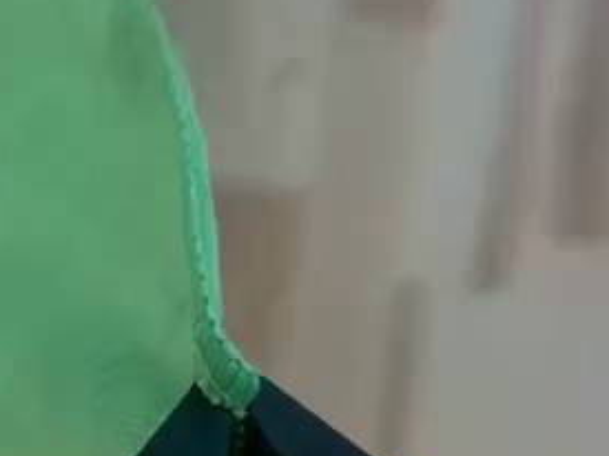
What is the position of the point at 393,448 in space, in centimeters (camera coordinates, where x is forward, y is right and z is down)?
(28.6, 3.4, 8.6)

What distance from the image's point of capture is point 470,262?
11.93 inches

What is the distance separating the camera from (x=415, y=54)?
12.10 inches

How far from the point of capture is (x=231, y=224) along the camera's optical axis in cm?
28.0

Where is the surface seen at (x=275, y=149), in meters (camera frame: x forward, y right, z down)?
(0.288, -0.013, -0.030)

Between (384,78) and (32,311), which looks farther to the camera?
(384,78)

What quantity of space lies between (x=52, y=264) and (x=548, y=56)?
0.22 metres

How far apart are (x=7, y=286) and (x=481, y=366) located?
188mm

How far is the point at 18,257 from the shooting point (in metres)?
0.26

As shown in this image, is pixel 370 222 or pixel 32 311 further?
pixel 370 222

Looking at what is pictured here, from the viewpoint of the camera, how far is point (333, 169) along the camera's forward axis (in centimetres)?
29.3

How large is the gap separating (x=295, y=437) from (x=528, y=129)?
25.7 cm

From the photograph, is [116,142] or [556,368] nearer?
[116,142]

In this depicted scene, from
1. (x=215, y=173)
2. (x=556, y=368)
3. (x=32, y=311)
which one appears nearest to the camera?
(x=32, y=311)

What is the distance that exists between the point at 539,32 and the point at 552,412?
0.506ft

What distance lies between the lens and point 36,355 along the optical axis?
0.828ft

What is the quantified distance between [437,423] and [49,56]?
0.21 m

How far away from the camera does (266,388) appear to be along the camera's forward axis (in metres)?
0.10

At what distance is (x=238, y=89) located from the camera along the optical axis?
0.29 m

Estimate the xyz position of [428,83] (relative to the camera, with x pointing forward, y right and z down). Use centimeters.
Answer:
(30.7, 4.7, -5.7)

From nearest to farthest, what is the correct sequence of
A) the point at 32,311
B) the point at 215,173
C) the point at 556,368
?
the point at 32,311 < the point at 215,173 < the point at 556,368

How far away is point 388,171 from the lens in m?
0.30

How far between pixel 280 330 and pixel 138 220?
0.07 metres
